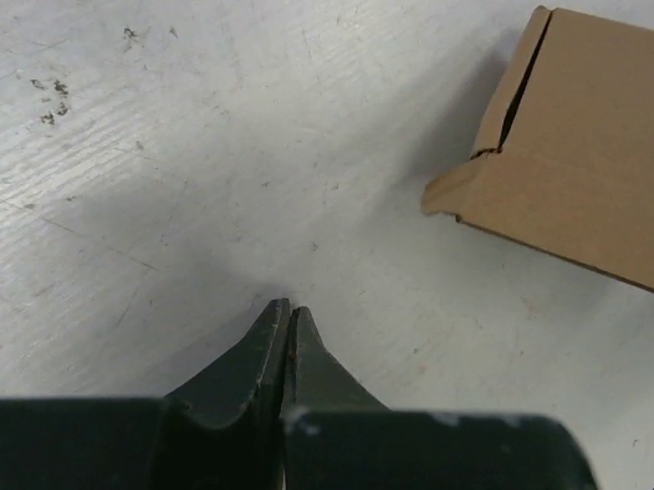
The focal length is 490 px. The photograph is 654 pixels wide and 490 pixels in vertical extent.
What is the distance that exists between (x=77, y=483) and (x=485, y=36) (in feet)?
0.605

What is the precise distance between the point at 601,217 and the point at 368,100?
76 millimetres

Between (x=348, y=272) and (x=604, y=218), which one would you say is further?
(x=348, y=272)

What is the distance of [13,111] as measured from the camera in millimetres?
118

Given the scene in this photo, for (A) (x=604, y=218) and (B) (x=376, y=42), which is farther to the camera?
(B) (x=376, y=42)

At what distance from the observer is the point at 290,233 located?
0.150 m

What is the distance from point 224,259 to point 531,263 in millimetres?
119

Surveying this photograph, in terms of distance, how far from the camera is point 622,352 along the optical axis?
216 millimetres

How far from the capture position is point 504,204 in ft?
0.424

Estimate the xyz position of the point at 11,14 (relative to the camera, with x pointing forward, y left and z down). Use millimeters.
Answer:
(117, 77, -57)

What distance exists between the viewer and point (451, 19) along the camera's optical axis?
0.553 feet

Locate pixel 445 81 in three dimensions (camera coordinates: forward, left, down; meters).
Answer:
(0.169, -0.040, -0.056)

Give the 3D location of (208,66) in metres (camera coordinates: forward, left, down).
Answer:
(0.137, 0.033, -0.050)

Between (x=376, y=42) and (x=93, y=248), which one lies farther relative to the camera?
(x=376, y=42)

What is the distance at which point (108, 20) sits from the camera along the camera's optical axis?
126 millimetres

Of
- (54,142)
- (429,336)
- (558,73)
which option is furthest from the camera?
(429,336)

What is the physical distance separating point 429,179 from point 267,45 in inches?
2.69

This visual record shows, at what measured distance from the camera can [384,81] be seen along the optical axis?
16.0 centimetres

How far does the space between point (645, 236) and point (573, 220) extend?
1.7 centimetres

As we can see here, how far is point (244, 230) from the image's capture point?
5.68 inches

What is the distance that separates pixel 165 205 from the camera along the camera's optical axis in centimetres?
13.5

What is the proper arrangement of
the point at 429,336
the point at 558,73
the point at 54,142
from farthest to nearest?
the point at 429,336 > the point at 558,73 > the point at 54,142

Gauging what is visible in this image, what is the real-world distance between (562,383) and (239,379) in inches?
6.53
